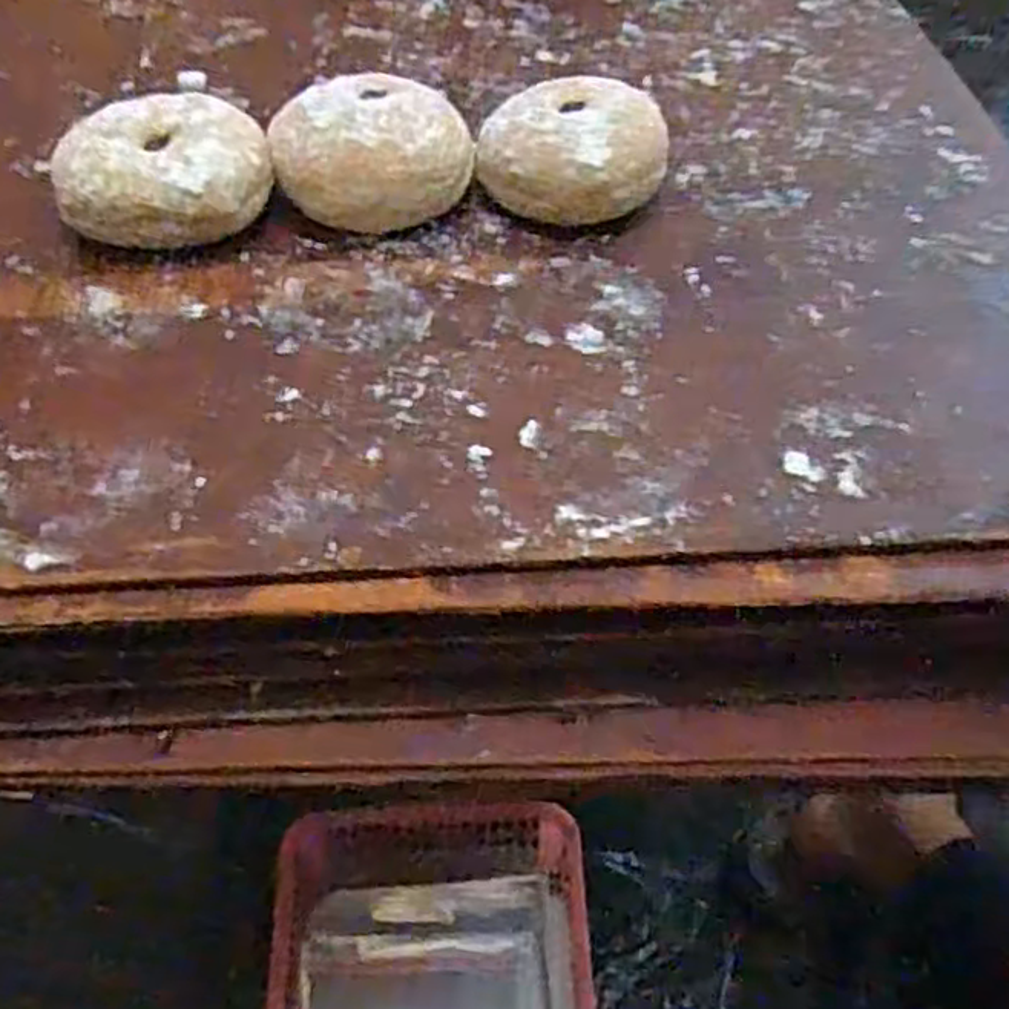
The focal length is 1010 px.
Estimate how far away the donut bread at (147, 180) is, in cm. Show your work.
Edges: (48, 170), (272, 170)
True size ≈ 9.6 cm
Size in the image = 272 - 48 = 224 px
Depth = focal length × true size / size in the image = 1010 × 9.6 / 224 = 43.3 cm
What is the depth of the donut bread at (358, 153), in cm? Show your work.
Edges: (268, 148), (475, 148)
True size ≈ 9.1 cm
Size in the image = 475 - 268 = 207 px
Depth = focal length × true size / size in the image = 1010 × 9.1 / 207 = 44.4 cm
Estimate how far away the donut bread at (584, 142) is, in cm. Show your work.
Edges: (475, 151), (669, 151)
True size ≈ 8.8 cm
Size in the image = 669 - 475 = 194 px
Depth = focal length × true size / size in the image = 1010 × 8.8 / 194 = 45.8 cm
